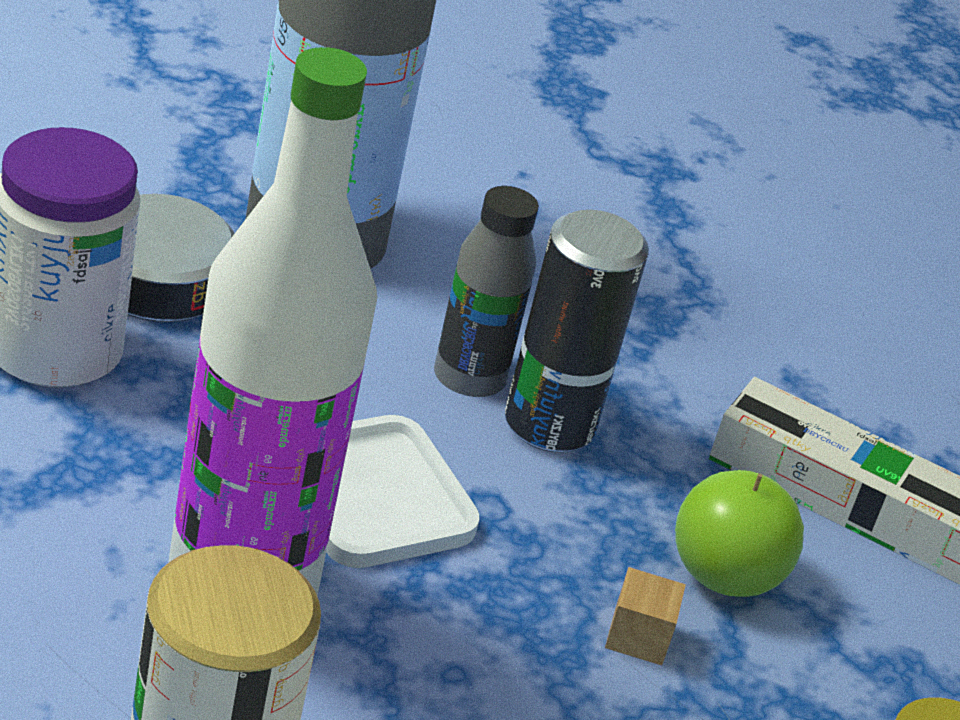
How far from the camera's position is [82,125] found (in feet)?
4.534

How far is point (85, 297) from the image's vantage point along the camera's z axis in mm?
1140

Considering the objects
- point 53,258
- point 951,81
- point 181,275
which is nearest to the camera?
point 53,258

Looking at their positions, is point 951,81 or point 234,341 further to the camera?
point 951,81

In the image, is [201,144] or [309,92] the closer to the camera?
[309,92]

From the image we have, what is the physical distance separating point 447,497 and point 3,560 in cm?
23.7

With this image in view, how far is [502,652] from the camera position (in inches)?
42.81

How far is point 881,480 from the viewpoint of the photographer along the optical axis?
47.09 inches

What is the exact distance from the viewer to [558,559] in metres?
1.149

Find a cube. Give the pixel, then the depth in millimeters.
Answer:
[645, 616], 1085 millimeters

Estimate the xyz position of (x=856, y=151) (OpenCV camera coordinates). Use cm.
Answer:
(26.6, -14.7, 154.1)

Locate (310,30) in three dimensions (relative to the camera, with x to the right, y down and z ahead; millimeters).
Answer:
(-94, -182, 1208)

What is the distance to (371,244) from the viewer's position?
1.305 meters

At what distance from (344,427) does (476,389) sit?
24.1 centimetres

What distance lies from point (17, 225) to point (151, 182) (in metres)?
0.239

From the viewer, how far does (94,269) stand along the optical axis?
3.710ft

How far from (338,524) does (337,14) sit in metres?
0.281

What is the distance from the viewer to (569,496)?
1190 millimetres
